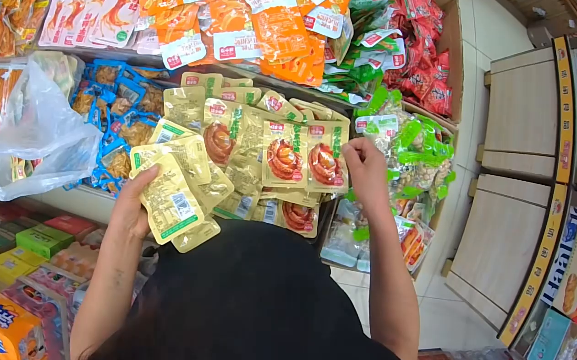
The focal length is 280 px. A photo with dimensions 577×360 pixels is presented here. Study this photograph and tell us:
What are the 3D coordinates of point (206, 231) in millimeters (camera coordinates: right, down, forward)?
(-116, 74, 385)

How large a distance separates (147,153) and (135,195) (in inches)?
2.64

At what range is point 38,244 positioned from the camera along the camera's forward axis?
32.95 inches

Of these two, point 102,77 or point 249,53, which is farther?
point 102,77

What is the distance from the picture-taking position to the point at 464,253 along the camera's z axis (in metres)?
1.380

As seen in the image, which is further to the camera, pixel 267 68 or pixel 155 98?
pixel 155 98

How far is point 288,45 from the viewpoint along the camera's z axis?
1.166 feet

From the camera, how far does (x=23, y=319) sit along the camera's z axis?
46.4 centimetres

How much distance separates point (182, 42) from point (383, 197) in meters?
0.360

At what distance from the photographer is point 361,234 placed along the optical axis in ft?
1.719

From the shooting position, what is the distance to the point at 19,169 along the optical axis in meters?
0.367

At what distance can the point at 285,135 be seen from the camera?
0.451m

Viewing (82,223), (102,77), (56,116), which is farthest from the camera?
(82,223)

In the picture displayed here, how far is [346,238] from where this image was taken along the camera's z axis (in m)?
0.529

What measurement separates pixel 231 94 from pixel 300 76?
125 mm

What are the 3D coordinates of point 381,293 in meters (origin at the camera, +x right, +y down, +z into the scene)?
(0.142, 0.161, 0.373)

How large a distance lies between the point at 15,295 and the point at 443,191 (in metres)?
1.250

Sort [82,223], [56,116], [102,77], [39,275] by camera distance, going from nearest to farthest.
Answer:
[56,116]
[102,77]
[39,275]
[82,223]

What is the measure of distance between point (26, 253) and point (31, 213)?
714 millimetres

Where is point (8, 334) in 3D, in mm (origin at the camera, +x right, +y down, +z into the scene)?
(-755, 428, 389)

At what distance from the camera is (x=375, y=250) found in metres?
0.394

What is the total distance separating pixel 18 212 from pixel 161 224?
1.678 m

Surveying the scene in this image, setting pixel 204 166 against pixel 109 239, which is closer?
pixel 109 239
